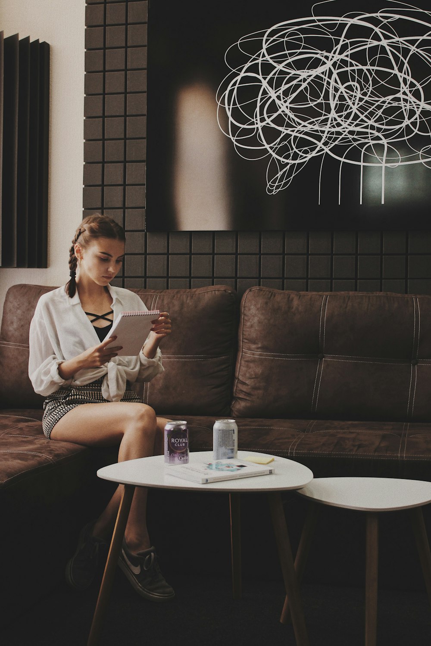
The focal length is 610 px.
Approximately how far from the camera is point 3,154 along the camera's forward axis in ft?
10.7

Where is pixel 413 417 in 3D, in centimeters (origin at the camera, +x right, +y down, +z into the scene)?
(86, 41, 263)

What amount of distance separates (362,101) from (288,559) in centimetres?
230

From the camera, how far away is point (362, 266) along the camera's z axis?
3070mm

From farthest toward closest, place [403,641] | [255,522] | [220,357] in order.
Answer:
1. [220,357]
2. [255,522]
3. [403,641]

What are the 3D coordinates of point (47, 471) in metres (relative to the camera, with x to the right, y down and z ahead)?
(-0.53, 0.47, 1.93)

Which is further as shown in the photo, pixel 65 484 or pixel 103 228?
pixel 103 228

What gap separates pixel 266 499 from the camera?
6.97 feet

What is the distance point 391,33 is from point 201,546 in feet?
8.35

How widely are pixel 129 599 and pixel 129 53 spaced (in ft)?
8.88

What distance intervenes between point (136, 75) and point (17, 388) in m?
1.77

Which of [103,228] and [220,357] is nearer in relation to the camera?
[103,228]

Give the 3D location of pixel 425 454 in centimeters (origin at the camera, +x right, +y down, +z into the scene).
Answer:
(71, 45, 205)

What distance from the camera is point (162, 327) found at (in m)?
2.38

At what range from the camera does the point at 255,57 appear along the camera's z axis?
3111 millimetres

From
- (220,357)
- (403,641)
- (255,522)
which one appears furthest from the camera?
(220,357)

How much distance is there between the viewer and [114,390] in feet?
7.50

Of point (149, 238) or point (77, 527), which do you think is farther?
point (149, 238)

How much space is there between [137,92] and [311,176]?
106 centimetres

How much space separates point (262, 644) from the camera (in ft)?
5.62

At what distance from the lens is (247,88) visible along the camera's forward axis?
3129 millimetres

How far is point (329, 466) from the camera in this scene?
2.09 m

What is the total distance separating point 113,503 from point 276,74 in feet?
7.35
